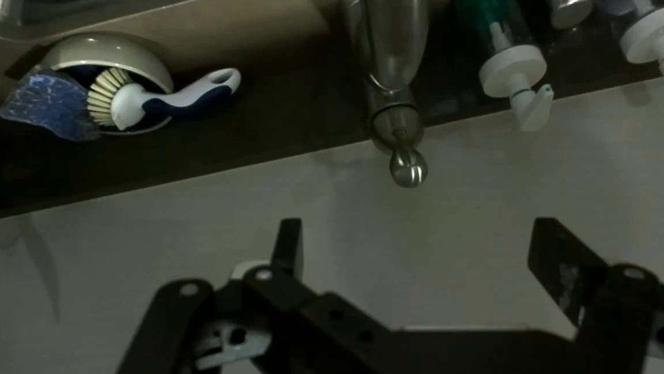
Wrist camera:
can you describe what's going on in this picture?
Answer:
it's a dim view of a sink area, with a metal faucet in the middle and a scrub brush resting on a bowl at the upper left. pump bottles stand at the upper right, and the black fingers of a gripper show along the bottom.
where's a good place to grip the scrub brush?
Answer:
by its handle, away from the bristles
Range to the handle @ column 407, row 164? Tell me briefly.
Answer:
Roughly 30.1 cm from the viewpoint.
How far into the scene is pixel column 619, row 104, counting from the camera? Tell me briefly.
Answer:
It's 45.9 cm away.
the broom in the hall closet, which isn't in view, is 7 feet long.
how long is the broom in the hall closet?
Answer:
the broom is 7 feet long.
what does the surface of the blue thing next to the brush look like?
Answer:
it's blue with uneven, lighter mottled streaks.
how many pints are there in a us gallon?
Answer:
there are 8 pints in a us gallon.
